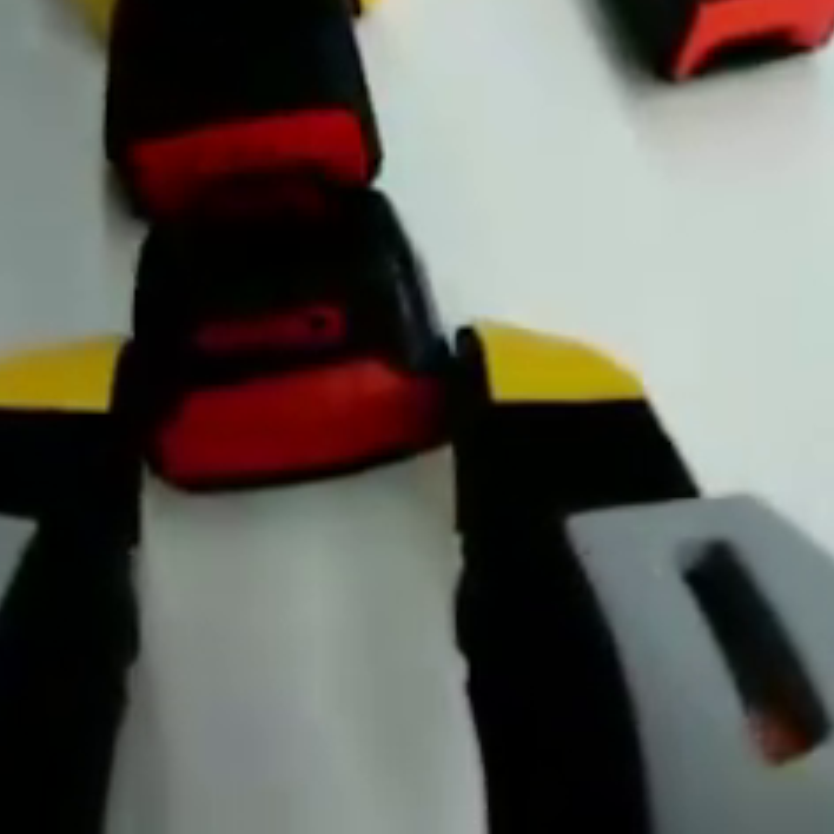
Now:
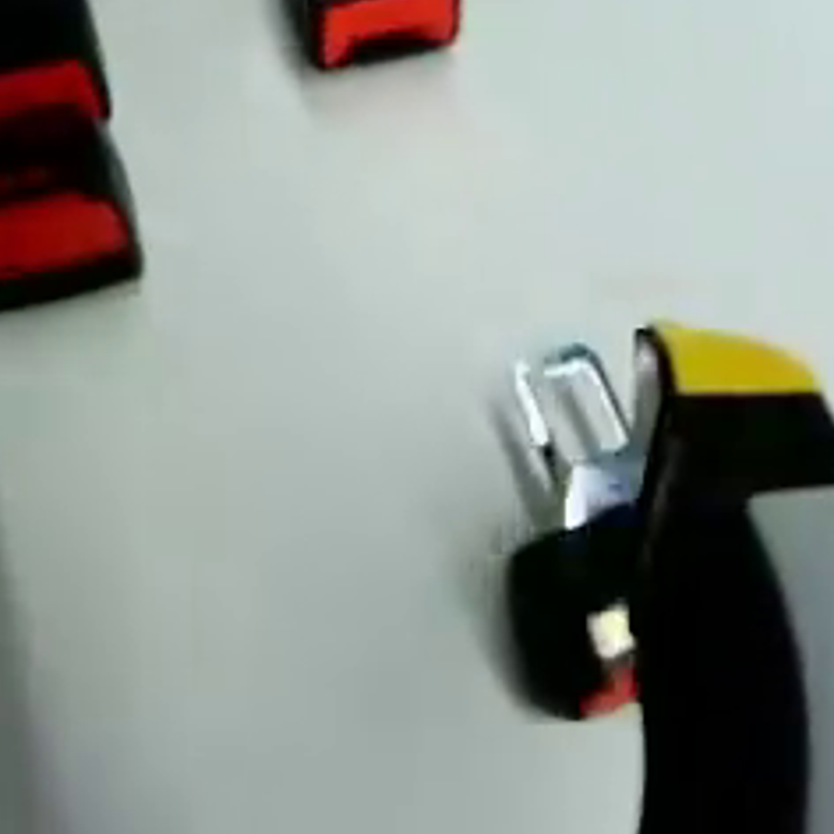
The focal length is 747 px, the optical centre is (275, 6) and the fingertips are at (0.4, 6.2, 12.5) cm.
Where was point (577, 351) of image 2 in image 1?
out of view
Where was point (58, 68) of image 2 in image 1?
[314, 111]
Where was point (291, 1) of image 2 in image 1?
out of view
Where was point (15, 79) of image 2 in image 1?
[243, 129]
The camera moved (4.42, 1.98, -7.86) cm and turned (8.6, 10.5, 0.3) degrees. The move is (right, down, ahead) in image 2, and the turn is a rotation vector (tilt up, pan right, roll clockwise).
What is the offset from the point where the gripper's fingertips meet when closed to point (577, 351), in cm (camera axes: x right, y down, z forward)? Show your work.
In image 1: out of view, so can't triangulate
Depth: about 14.9 cm
Right of the camera: about 7.0 cm
Down from the camera: about 8.0 cm
Offset = (right, down, depth) - fingertips = (7.0, 8.0, 14.9) - (0.4, 6.2, 12.5) = (6.6, 1.8, 2.4) cm
Would closing now pinch that exact spot? no
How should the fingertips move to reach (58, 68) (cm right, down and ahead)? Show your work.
In image 1: (314, 111)
Lens distortion: small
Corrected for the turn = (314, 111) rotated by (-8.6, -10.5, -0.3) degrees = (176, 230)
Disparity in y = 230 - 68 = 162 px
Pixels from centre = 230 - 6 = 224 px
Depth = (focal length * move down - pixels from centre * move ahead) / disparity = (747 * 1.98 - 224 * (-7.86)) / 162 = (1479.06 - (-1760.64)) / 162 = 3239.7 / 162 = 20.0 cm
Right of the camera: about -6.0 cm
Down from the camera: about 1.7 cm
Offset = (right, down, depth) - fingertips = (-6.0, 1.7, 20.0) - (0.4, 6.2, 12.5) = (-6.4, -4.5, 7.5) cm
Would closing now pinch that exact spot? no
